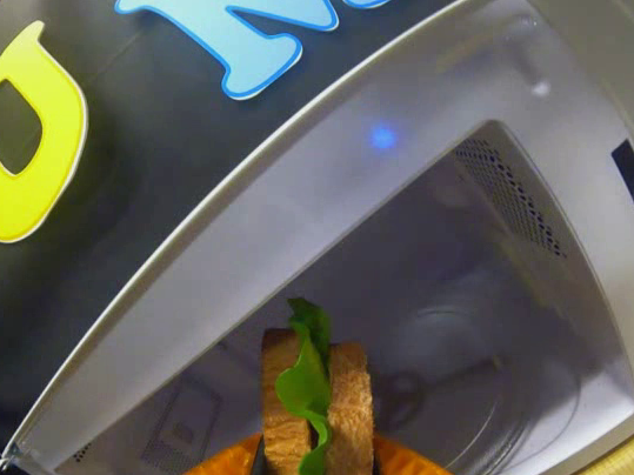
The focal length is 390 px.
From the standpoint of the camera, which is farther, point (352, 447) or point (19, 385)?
point (19, 385)

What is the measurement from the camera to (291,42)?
1.274 feet

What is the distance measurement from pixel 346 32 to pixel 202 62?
0.564 ft

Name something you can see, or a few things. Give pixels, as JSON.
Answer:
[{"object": "microwave oven", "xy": [611, 142]}]

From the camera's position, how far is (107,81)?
39.5 centimetres

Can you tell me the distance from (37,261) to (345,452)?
0.526 meters

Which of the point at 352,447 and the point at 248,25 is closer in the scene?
the point at 352,447

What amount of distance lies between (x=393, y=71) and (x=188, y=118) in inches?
15.12

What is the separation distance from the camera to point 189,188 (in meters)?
0.417

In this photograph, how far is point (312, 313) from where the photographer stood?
0.435 feet

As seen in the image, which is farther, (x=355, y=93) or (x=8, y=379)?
(x=8, y=379)

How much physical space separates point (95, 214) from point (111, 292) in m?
0.118

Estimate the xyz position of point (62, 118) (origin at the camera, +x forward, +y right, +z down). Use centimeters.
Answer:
(39.3, -32.9, -19.0)

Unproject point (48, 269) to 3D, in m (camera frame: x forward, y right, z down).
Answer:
(0.433, -0.377, 0.040)

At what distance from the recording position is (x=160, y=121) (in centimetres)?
40.5

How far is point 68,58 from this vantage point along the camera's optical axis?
1.266ft

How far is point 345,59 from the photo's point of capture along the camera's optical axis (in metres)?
0.391

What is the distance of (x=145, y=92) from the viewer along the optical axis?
0.399 m
